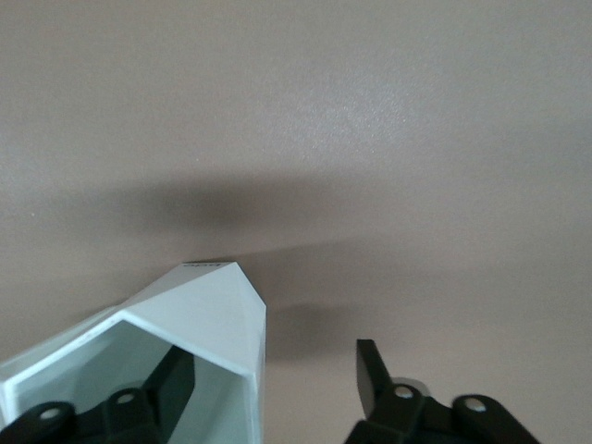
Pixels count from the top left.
[request] Which is further into the scene, the cup near (208,315) or the surface at (461,31)?
[reply] The more distant is the surface at (461,31).
[request] For the log: distance between the surface at (569,146) and the cup near (208,315)? [centimetres]
[reply] That's roughly 20.5 cm.
[request] What distance separates the surface at (548,362) from the camera? [centimetres]
[reply] Maybe 21.7 cm.
[request] If I'm looking through this camera, how far away is the surface at (230,244)? [centimetres]
[reply] Maybe 20.3 cm.
[request] What's the camera's distance to the surface at (16,229)? [centimetres]
[reply] Roughly 20.1 cm from the viewpoint.
